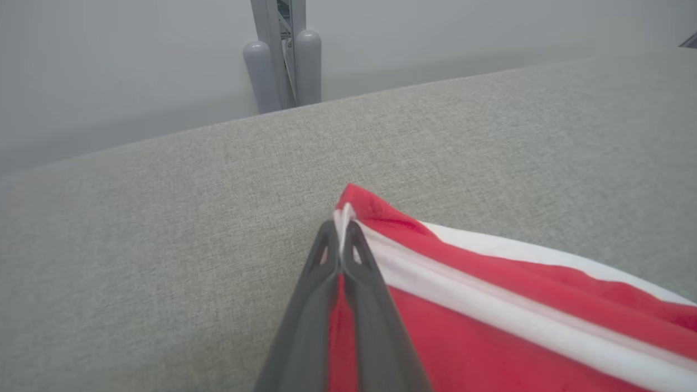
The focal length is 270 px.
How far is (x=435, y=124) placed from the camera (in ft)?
0.658

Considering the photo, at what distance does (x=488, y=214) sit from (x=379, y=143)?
8.1 centimetres

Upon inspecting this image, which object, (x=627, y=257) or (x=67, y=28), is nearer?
(x=627, y=257)

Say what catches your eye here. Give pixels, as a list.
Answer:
- grey post [281, 69]

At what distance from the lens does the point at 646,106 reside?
0.238 m

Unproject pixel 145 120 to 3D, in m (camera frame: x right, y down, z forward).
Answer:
(-0.297, -0.111, 0.396)

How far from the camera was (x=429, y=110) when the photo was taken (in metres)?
0.209

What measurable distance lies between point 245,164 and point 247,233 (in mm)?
47

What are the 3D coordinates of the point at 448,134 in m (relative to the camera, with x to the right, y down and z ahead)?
(0.070, -0.044, 0.196)

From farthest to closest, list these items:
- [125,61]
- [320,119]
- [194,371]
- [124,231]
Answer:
[125,61] > [320,119] > [124,231] > [194,371]

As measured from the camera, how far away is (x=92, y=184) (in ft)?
0.497

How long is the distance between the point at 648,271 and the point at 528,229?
81 millimetres

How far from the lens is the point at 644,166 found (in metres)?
0.201

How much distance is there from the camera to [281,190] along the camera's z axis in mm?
160

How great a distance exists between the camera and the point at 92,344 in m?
0.112

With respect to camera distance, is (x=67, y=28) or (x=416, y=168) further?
(x=67, y=28)

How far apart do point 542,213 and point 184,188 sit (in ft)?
0.704

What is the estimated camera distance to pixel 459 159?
0.184 m
